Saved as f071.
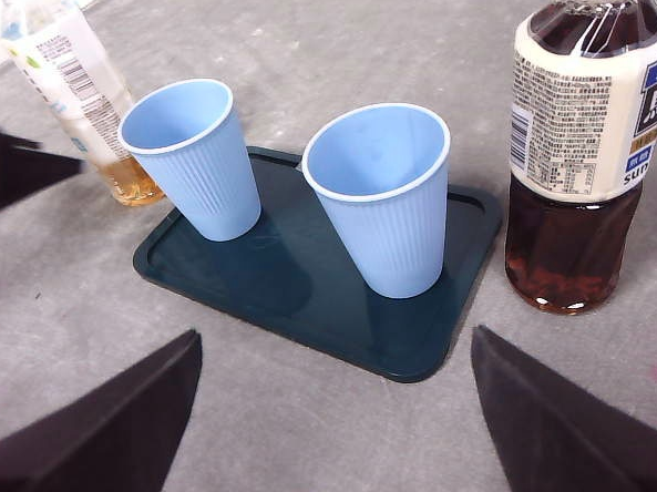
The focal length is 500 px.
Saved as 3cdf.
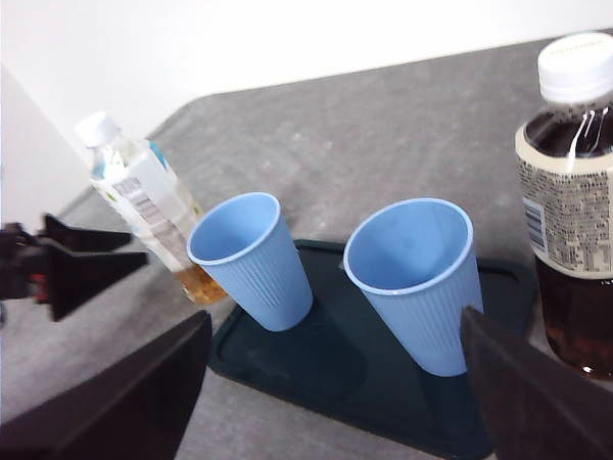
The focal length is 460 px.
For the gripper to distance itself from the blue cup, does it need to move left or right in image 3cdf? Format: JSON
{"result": "left"}
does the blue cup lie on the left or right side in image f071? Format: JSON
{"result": "left"}
